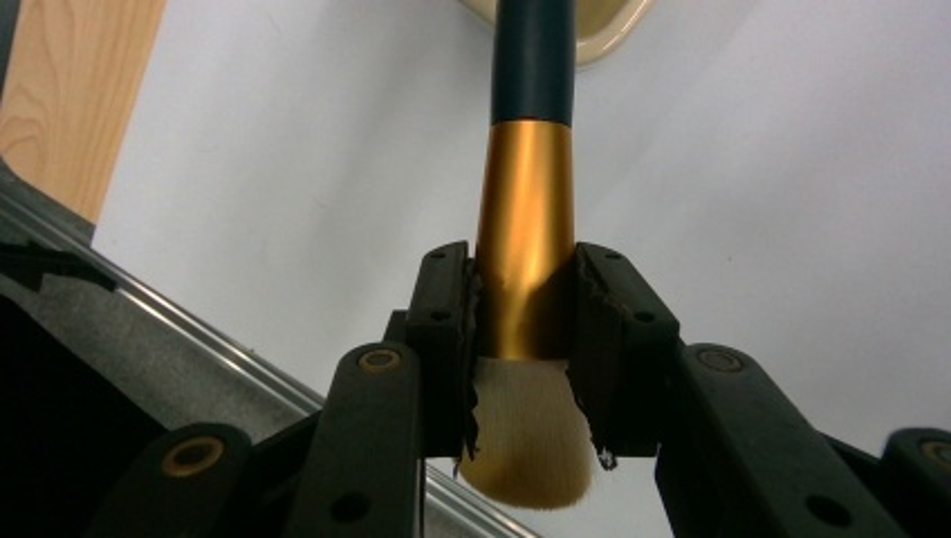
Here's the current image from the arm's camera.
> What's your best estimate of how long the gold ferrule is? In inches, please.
Roughly 1.9 in.
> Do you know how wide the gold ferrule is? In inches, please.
Around 0.8 in across.
